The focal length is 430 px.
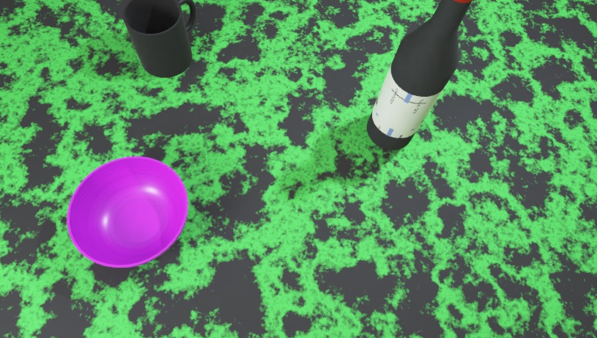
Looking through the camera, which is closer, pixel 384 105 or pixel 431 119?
pixel 384 105

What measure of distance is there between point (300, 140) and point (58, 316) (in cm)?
41.0

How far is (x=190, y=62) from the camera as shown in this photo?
727mm

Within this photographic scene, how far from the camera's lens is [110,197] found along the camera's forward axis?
608 millimetres

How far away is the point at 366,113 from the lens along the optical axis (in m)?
0.712

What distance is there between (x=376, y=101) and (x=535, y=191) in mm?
290

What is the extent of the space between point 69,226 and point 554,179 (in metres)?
0.712

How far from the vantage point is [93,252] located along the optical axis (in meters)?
0.552

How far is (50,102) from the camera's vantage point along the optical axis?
0.681m

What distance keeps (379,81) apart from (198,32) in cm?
32.8

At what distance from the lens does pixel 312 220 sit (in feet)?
2.064

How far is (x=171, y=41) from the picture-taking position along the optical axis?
64.9cm

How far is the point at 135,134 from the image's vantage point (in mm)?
668

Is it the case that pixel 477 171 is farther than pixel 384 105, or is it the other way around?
pixel 477 171

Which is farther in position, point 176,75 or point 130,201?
point 176,75

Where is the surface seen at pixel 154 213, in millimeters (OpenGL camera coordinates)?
(-204, -63, -613)

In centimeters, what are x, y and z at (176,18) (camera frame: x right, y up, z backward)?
(-19.7, 24.3, -69.6)
